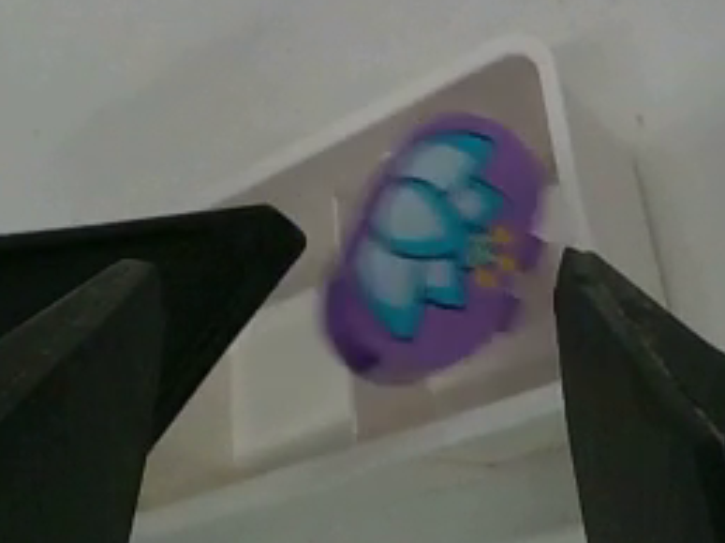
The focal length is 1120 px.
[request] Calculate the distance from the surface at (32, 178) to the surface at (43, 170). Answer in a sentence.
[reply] I get 0.8 cm.
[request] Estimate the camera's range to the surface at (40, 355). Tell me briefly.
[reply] About 11.0 cm from the camera.
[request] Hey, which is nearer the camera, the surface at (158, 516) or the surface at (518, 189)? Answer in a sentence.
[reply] It's the surface at (518, 189).
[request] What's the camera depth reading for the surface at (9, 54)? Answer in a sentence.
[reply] I'd estimate 59.0 cm.
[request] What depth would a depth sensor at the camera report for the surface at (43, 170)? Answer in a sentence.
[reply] The depth is 53.6 cm.
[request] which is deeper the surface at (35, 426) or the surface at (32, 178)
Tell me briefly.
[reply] the surface at (32, 178)
